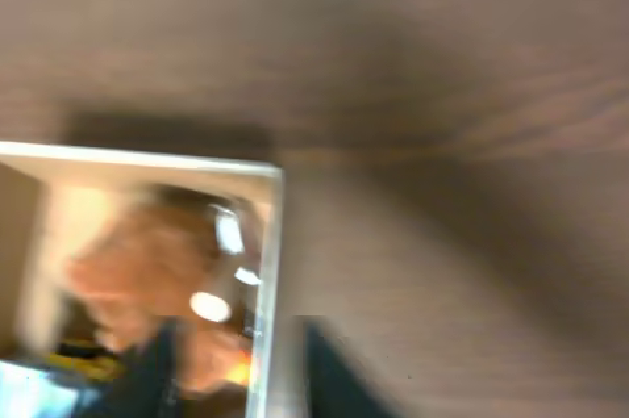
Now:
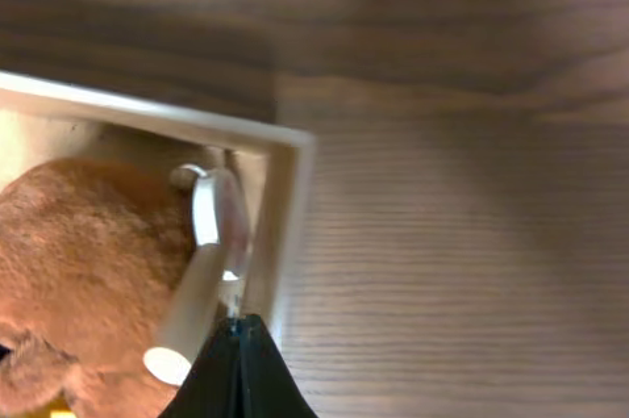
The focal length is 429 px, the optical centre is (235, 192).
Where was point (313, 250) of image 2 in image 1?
[312, 267]
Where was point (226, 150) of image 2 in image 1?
[240, 199]
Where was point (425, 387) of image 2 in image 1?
[413, 367]
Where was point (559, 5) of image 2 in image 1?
[460, 86]
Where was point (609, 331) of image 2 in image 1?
[552, 312]
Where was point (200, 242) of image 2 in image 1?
[228, 248]
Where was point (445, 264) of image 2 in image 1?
[412, 270]
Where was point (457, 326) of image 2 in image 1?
[429, 317]
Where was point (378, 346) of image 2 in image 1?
[370, 336]
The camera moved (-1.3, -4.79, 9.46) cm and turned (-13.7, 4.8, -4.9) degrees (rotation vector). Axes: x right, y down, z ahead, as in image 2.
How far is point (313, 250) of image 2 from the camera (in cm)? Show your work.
Match in image 1: (312, 267)
Lens distortion: small
Corrected for the turn = (312, 267) rotated by (13.7, -4.8, 4.9) degrees = (272, 168)
Shift in y = 168 − 250 = -82 px
Pixels from centre = 168 − 192 = -24 px
Depth = (focal length × move down − pixels from centre × move ahead) / shift = (429 × (-4.79) − (-24) × 9.46) / (-82) = (-2054.91 − (-227.04)) / (-82) = -1827.87 / (-82) = 22.3 cm
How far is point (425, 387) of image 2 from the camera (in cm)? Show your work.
Match in image 1: (413, 367)
Lens distortion: small
Corrected for the turn = (413, 367) rotated by (13.7, -4.8, 4.9) degrees = (352, 264)
Shift in y = 264 − 387 = -123 px
Pixels from centre = 264 − 192 = 72 px
Depth = (focal length × move down − pixels from centre × move ahead) / shift = (429 × (-4.79) − 72 × 9.46) / (-123) = (-2054.91 − 681.12) / (-123) = -2736.03 / (-123) = 22.2 cm
